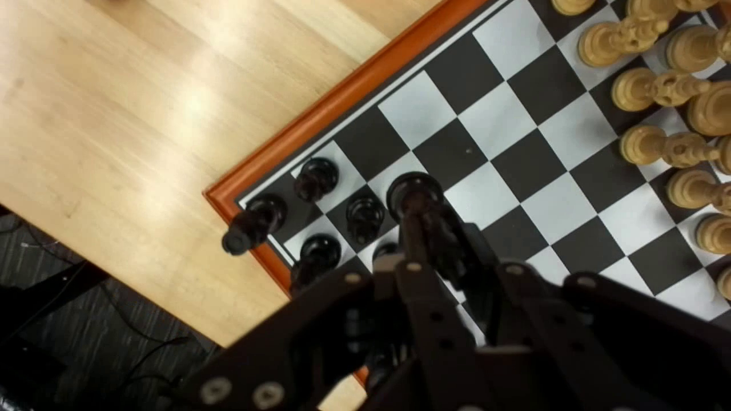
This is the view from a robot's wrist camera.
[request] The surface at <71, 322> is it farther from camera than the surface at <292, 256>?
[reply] Yes
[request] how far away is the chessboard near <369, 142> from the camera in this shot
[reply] Roughly 0.301 meters from the viewpoint.
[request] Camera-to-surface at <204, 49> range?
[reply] Its depth is about 0.309 meters.
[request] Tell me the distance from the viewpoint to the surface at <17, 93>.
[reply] It's about 0.324 meters away.
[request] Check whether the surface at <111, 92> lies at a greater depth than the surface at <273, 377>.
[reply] Yes
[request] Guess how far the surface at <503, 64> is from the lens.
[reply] Close to 0.285 meters.
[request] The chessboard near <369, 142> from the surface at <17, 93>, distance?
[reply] The distance is about 0.276 meters.
